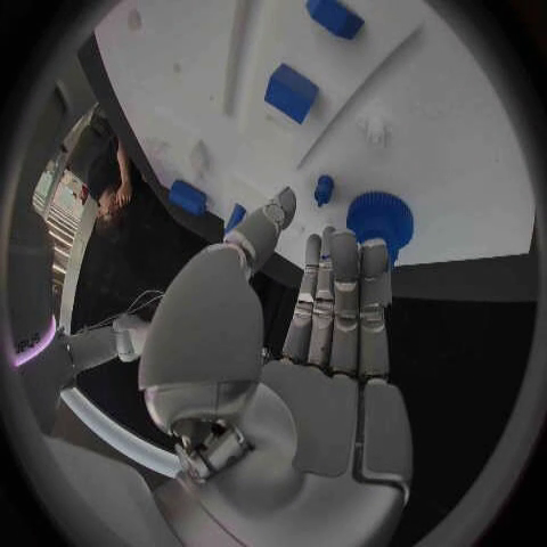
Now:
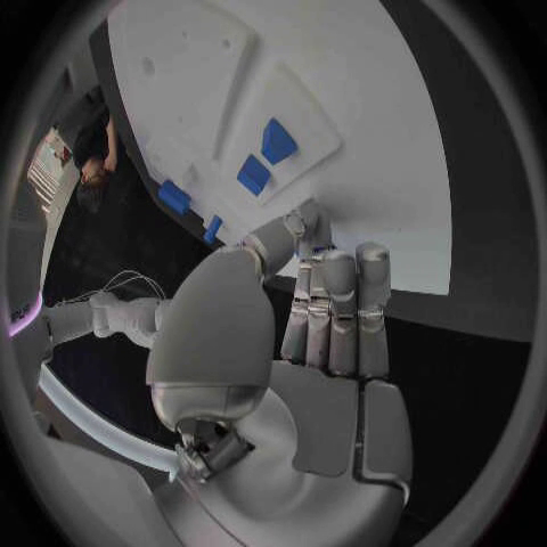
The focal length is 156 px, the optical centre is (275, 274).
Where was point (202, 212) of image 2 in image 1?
[221, 210]
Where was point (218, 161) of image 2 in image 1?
[232, 118]
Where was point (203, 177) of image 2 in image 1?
[216, 155]
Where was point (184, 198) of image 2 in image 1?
[197, 196]
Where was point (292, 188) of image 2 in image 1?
[347, 123]
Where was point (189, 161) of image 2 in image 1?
[197, 137]
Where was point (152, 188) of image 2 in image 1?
[164, 197]
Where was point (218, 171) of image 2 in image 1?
[234, 136]
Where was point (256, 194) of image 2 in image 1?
[300, 123]
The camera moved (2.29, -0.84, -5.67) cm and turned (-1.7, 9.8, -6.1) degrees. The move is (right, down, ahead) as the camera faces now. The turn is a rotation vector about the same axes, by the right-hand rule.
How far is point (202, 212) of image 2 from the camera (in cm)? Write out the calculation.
In image 1: (221, 210)
Lens distortion: too large to triangulate
Depth ≈ 30.8 cm
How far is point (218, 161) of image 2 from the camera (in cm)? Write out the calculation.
In image 1: (232, 118)
Lens distortion: too large to triangulate
Depth ≈ 14.6 cm
